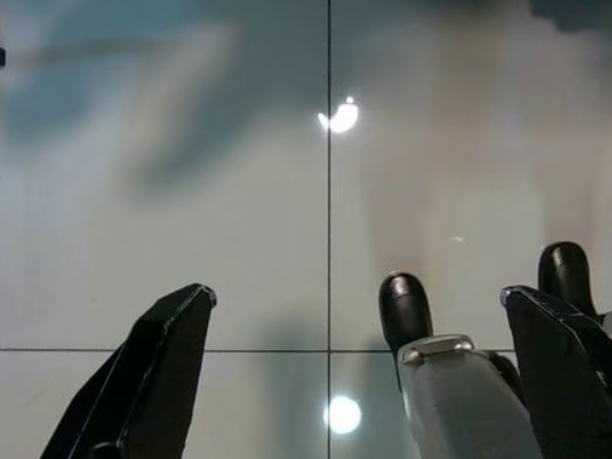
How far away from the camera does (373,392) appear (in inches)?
27.85

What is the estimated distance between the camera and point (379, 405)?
0.708 m

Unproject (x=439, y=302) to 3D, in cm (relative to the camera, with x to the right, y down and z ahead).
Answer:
(19.0, 10.3, 68.9)

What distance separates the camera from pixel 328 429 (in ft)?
2.342

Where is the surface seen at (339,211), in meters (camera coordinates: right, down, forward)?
(0.048, -0.026, 0.697)

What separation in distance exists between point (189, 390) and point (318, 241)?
23.83 inches

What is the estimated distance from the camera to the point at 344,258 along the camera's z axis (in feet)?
2.288

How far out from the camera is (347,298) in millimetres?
699

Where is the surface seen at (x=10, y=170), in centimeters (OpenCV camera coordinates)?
(-44.4, -8.9, 76.0)

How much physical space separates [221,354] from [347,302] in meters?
0.199

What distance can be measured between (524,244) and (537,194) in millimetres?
72

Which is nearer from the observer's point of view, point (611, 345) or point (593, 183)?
point (611, 345)

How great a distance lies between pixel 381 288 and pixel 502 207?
204mm

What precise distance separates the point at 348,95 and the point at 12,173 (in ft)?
1.697

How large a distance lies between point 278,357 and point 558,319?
2.141 ft

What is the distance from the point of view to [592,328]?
8.3 cm

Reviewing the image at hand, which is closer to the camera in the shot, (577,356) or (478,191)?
(577,356)

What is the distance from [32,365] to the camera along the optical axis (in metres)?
0.769

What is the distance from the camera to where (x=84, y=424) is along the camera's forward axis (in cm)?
7.2

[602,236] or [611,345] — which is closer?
[611,345]

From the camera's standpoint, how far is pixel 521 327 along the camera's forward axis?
10.5cm
